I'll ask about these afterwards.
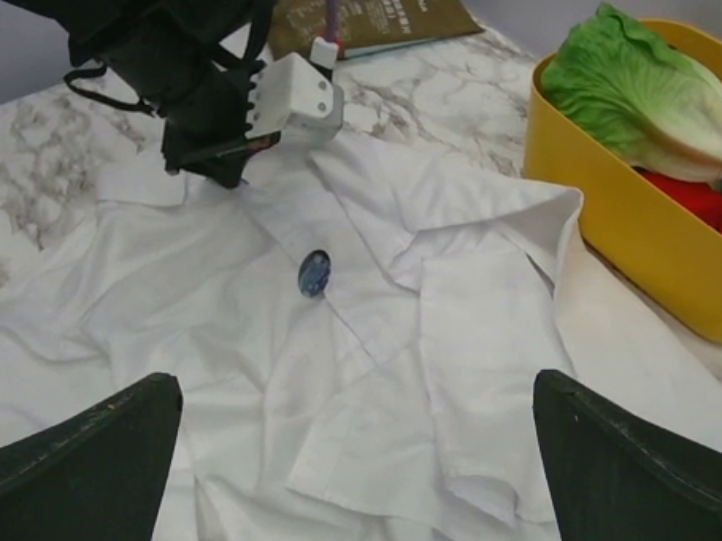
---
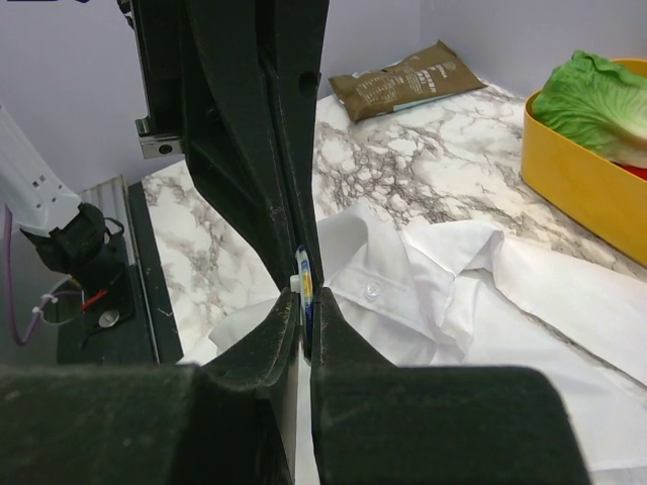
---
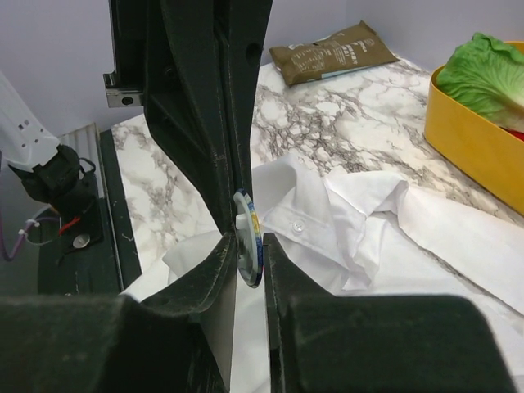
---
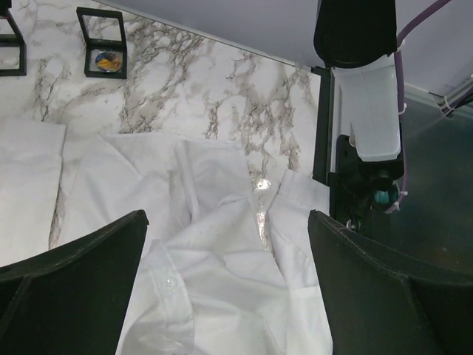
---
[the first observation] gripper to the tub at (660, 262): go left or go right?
Going by the photo, right.
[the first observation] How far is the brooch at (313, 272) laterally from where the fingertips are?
Something like 1.9 inches left.
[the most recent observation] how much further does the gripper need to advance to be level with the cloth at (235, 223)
I'd say 5.1 inches.
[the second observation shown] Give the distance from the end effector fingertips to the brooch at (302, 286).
About 0.2 inches.
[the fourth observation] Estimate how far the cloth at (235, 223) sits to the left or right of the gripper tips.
Something like 0.1 inches right.
